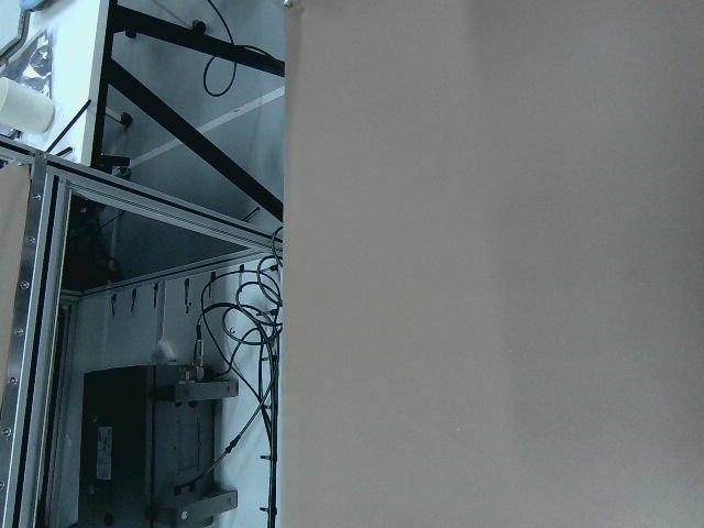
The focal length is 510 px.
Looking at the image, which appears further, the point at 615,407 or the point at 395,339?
the point at 395,339

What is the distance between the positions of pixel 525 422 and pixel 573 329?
0.060 metres

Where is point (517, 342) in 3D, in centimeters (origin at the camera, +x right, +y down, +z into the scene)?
(9.9, 4.5, 30.6)

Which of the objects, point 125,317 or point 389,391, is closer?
point 389,391

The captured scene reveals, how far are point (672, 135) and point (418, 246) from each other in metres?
0.162

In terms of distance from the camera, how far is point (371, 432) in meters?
0.344

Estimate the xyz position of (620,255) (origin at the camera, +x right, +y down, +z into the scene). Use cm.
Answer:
(15.0, -0.6, 28.6)

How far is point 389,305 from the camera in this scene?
359 millimetres

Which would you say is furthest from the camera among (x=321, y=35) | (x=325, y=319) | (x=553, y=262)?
(x=321, y=35)

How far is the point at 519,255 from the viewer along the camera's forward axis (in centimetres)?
31.7

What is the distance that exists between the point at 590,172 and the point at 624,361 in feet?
0.366

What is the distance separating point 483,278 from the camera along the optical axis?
32.6 centimetres

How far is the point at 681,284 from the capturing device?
0.268m

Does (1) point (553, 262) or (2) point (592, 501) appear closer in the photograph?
(2) point (592, 501)

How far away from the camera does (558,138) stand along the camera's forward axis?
1.050ft

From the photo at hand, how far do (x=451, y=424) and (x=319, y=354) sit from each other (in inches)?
4.45

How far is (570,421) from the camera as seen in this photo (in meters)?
0.283

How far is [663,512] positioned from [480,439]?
96 millimetres

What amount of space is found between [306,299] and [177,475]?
39.6cm

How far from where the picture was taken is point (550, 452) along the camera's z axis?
285 millimetres

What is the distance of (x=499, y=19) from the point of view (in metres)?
0.359

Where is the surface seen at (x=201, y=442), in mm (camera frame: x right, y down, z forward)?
(-205, 239, 697)

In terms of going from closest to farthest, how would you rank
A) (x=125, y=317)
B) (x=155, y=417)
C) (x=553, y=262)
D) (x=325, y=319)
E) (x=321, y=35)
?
1. (x=553, y=262)
2. (x=325, y=319)
3. (x=321, y=35)
4. (x=155, y=417)
5. (x=125, y=317)
